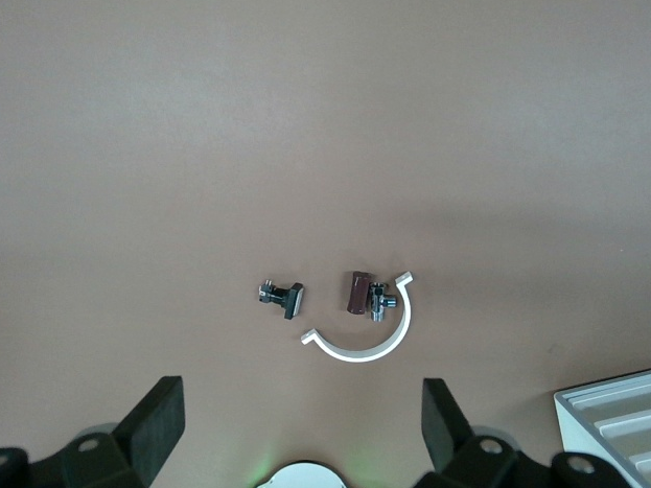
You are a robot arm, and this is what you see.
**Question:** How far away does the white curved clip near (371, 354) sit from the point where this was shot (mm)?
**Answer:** Depth: 638 millimetres.

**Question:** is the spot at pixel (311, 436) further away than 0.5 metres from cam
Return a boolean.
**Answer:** true

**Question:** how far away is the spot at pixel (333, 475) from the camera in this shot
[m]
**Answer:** The camera is 0.694 metres from the spot at pixel (333, 475).

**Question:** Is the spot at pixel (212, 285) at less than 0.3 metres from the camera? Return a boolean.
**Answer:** false

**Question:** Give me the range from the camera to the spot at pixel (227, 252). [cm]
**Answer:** Roughly 62.3 centimetres from the viewpoint.

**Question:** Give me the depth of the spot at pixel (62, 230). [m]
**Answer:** Maybe 0.621 metres.

